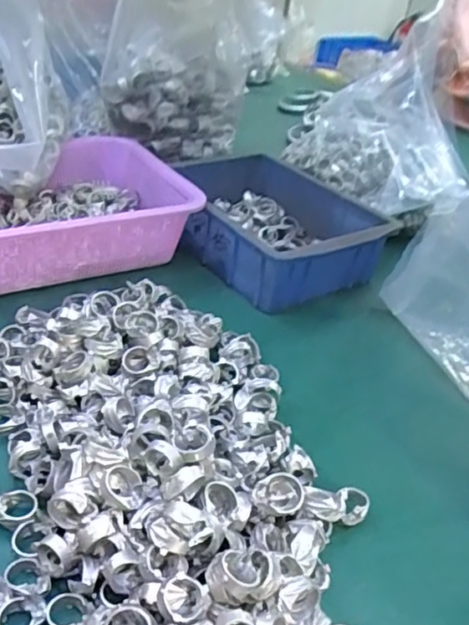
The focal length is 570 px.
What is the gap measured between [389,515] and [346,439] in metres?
0.076

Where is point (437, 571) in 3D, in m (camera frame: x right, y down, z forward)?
(0.133, 0.170, 0.363)

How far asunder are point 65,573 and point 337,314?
394mm

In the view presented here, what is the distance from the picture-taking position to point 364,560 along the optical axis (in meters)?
0.359

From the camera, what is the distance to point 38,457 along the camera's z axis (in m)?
0.378

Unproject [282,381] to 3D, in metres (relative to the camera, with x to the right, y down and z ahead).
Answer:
(0.041, 0.062, 0.499)

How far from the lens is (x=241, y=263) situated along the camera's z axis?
1.966ft

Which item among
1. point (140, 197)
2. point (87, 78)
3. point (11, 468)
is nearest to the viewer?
point (11, 468)

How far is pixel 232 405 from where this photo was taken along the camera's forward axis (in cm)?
43.7

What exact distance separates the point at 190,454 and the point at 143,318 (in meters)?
0.158

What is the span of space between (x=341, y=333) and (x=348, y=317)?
0.122 feet

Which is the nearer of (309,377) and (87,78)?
(309,377)

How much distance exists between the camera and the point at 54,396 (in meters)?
0.410

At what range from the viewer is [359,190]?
2.416 feet

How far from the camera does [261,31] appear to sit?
49.95 inches

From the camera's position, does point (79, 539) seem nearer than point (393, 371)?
Yes

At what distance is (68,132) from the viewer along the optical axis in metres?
0.715

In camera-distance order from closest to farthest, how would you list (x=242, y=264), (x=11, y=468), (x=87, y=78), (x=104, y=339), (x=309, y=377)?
(x=11, y=468) → (x=104, y=339) → (x=309, y=377) → (x=242, y=264) → (x=87, y=78)

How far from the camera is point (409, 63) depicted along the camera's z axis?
0.769 meters

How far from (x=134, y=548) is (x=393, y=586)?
6.62 inches

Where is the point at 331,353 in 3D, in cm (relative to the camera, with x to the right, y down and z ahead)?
(9.0, 4.0, 54.1)

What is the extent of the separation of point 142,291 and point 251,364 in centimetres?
13.5

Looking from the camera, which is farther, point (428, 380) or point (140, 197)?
point (140, 197)
